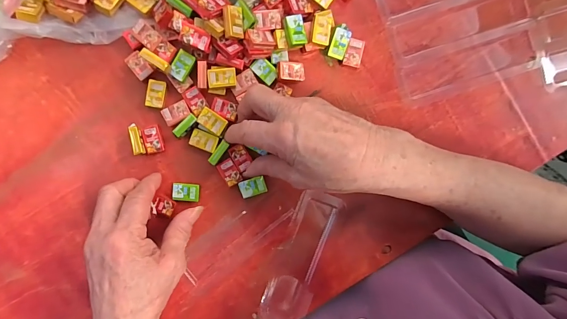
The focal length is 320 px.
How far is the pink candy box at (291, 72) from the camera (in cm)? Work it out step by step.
Edge pixels: (277, 69), (304, 72)
Real span ≈ 2.5 cm
Span in pixels = sqrt((304 - 277)^2 + (72 - 69)^2) = 27 px
Depth = focal length * real span / span in pixels = 320 * 2.5 / 27 = 29.6 cm
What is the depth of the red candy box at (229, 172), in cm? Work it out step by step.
Edge pixels: (222, 161), (237, 184)
Real span ≈ 2.6 cm
Span in pixels = sqrt((237 - 222)^2 + (184 - 161)^2) = 27 px
Depth = focal length * real span / span in pixels = 320 * 2.6 / 27 = 30.8 cm
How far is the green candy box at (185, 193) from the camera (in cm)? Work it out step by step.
Edge pixels: (171, 191), (199, 193)
Real span ≈ 2.7 cm
Span in pixels = sqrt((199 - 171)^2 + (193 - 191)^2) = 28 px
Depth = focal length * real span / span in pixels = 320 * 2.7 / 28 = 30.9 cm
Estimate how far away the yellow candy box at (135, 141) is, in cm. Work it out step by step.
Edge pixels: (132, 123), (139, 154)
Real span ≈ 3.1 cm
Span in pixels = sqrt((139 - 132)^2 + (154 - 123)^2) = 32 px
Depth = focal length * real span / span in pixels = 320 * 3.1 / 32 = 31.0 cm
